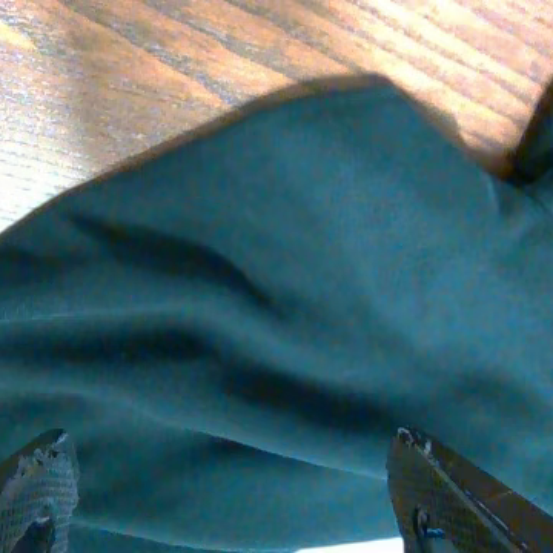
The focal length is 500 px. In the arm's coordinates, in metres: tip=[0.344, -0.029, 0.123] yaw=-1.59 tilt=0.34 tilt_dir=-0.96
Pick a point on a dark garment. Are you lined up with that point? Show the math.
Dark garment: pixel (300, 291)
Going straight down, the gripper lands at: (152, 285)
Offset right in the picture: about 0.072 m
Offset up in the picture: about -0.011 m
Picture right, in the arm's axes = (cos(yaw), sin(yaw)) = (cos(-1.59), sin(-1.59)) = (-0.019, -1.000)
Picture up, in the arm's axes = (-sin(yaw), cos(yaw)) = (1.000, -0.019)
Move = offset right * picture right + offset up * picture up = 0.072 * (-0.019, -1.000) + (-0.011) * (1.000, -0.019) = (-0.012, -0.072) m
Goal = tip + move = (0.344, -0.029) + (-0.012, -0.072) = (0.332, -0.101) m
Length of the move = sqrt((-0.012)^2 + (-0.072)^2) = 0.073 m
Lined up (within 0.02 m)? 0.073 >= 0.02, so no
